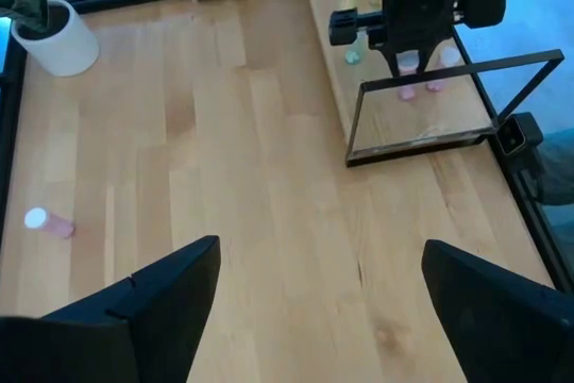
does the gripper need to shift left to line up with the pink bottle located at (40, 219)
A. No B. Yes
B
Give the along-axis distance from the fingertip plane to the pink bottle located at (40, 219).
A. 195 millimeters B. 432 millimeters C. 290 millimeters D. 131 millimeters
C
